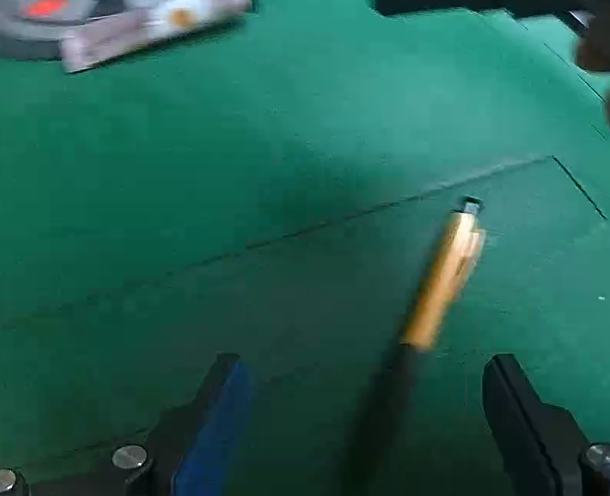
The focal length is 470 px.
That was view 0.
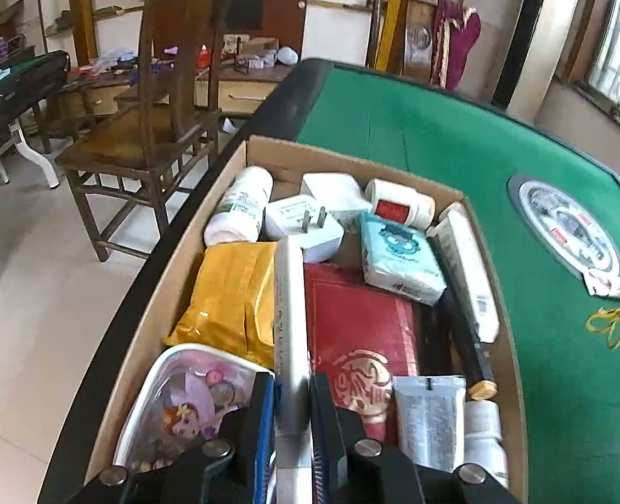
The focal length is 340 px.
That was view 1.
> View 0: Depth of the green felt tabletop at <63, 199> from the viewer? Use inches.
I'd estimate 6.6 in.
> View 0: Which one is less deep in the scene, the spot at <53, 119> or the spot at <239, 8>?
The spot at <53, 119> is closer to the camera.
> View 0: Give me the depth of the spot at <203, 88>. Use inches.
The camera is 8.5 in from the spot at <203, 88>.
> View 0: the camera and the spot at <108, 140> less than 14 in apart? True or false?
True
